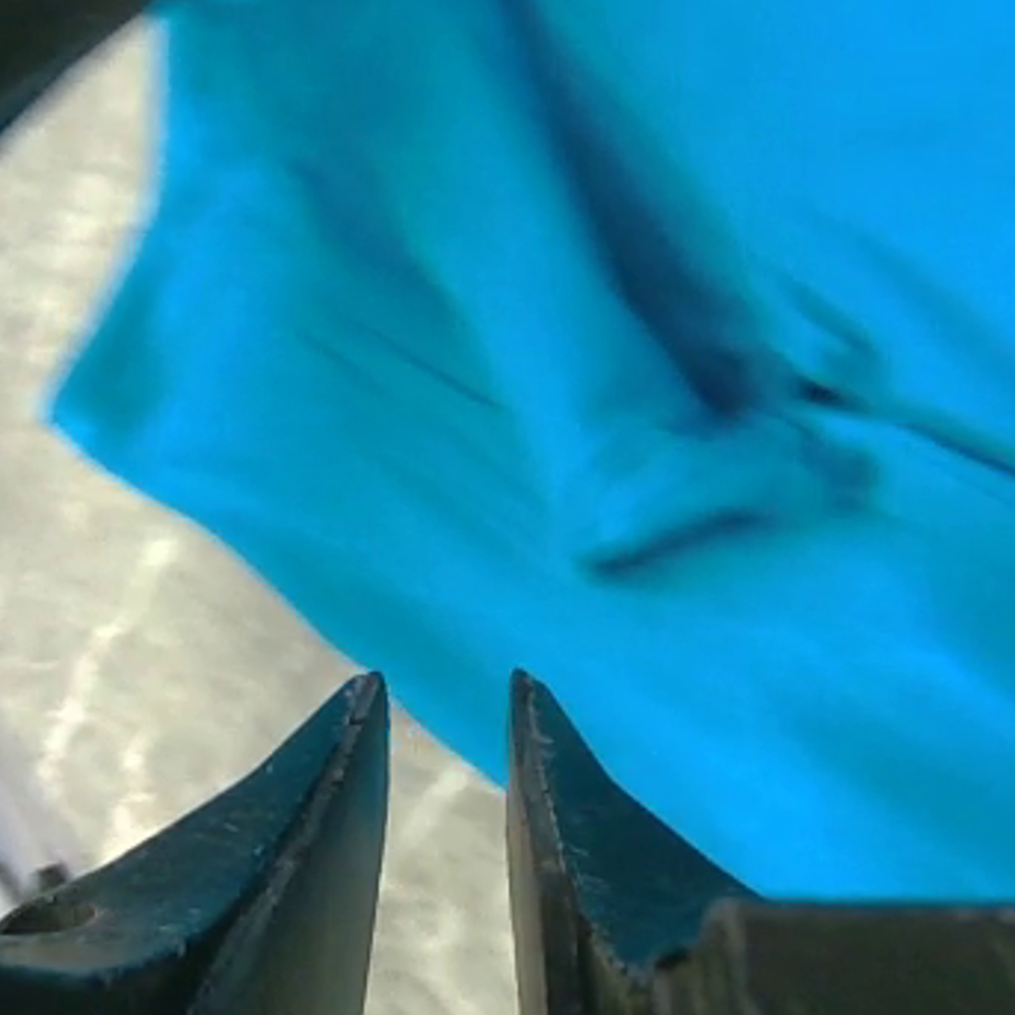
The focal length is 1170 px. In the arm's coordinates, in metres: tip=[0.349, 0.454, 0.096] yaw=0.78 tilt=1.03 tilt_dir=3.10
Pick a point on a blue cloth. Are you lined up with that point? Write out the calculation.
Blue cloth: at (806, 306)
Spot straight below the gripper: (771, 616)
Gap right in the picture ~ 0.004 m
Gap up in the picture ~ 0.050 m
Picture right, in the arm's axes = (cos(yaw), sin(yaw)) = (cos(0.78), sin(0.78)) = (0.711, 0.703)
Picture up, in the arm's axes = (-sin(yaw), cos(yaw)) = (-0.703, 0.711)
Move = gap right * picture right + gap up * picture up = 0.004 * (0.711, 0.703) + 0.050 * (-0.703, 0.711) = (-0.032, 0.038) m
Goal = tip + move = (0.349, 0.454) + (-0.032, 0.038) = (0.317, 0.492) m
Length of the move = sqrt((-0.032)**2 + 0.038**2) = 0.050 m
Lined up (within 0.02 m)? 0.050 >= 0.02, so no
